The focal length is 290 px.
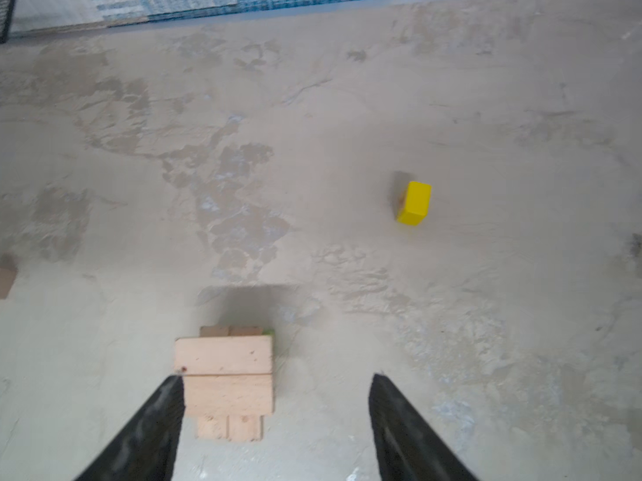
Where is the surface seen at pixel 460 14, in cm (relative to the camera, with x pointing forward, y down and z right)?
(36.8, -25.0, 16.1)

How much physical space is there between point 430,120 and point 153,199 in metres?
0.31

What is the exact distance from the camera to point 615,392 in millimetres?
276

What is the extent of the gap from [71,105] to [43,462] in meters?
0.37

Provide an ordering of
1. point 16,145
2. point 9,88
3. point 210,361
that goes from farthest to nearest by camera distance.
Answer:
1. point 9,88
2. point 16,145
3. point 210,361

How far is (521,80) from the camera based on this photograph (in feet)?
1.14

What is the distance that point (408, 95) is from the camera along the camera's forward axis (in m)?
0.34

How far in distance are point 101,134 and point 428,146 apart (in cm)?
37.7

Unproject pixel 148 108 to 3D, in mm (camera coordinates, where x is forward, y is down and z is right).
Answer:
(330, -152, -212)

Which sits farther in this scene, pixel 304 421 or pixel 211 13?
pixel 211 13

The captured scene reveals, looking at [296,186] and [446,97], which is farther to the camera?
[446,97]

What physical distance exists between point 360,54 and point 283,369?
0.34m

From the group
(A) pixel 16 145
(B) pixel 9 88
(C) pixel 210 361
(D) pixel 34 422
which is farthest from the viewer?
(B) pixel 9 88

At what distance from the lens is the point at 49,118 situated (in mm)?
325

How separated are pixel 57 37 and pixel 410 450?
578mm

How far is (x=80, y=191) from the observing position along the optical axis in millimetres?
302

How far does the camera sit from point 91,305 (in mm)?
273

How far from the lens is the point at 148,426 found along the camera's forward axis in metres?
0.07

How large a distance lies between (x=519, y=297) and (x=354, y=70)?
273 mm

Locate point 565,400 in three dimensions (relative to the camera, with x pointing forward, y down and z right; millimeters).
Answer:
(272, 118, 190)

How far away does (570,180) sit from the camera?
0.32 meters

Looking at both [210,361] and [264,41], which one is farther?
[264,41]

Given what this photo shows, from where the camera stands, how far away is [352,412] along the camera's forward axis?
0.26 m
